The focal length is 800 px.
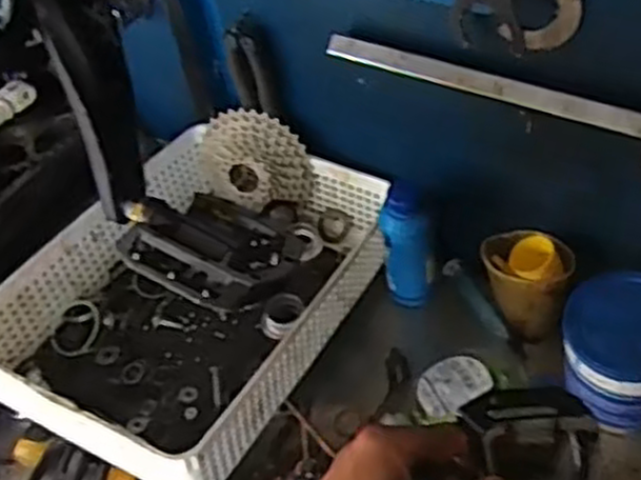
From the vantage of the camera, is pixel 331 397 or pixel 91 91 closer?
pixel 91 91

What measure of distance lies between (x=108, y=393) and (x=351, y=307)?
21.8cm

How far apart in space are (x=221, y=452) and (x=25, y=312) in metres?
0.236

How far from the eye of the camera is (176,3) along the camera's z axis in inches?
30.23

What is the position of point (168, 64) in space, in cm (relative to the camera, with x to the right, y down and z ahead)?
(-15.8, -18.7, 86.4)

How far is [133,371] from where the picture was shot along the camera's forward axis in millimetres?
731

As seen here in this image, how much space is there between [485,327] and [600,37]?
0.306m

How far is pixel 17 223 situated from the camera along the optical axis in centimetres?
89.4

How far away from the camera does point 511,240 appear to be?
2.350 feet

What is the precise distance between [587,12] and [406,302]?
1.174 feet

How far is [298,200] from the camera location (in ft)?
2.695

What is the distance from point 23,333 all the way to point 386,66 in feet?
1.296

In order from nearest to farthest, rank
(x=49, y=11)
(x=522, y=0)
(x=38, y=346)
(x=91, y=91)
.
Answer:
(x=49, y=11)
(x=91, y=91)
(x=522, y=0)
(x=38, y=346)

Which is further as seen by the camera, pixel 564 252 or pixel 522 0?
pixel 564 252

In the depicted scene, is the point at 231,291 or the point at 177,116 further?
the point at 177,116

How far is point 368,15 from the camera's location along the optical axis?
660 millimetres

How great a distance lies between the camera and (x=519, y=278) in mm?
685

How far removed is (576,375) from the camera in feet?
2.057

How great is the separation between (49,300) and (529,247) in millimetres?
432

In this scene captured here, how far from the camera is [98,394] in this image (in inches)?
28.12

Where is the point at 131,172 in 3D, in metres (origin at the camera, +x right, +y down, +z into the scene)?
(-0.121, -0.045, 0.538)

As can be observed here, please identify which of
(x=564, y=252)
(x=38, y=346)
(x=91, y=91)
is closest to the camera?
(x=91, y=91)

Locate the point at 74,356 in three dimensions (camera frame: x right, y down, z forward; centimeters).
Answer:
(-21.4, 10.1, 75.2)
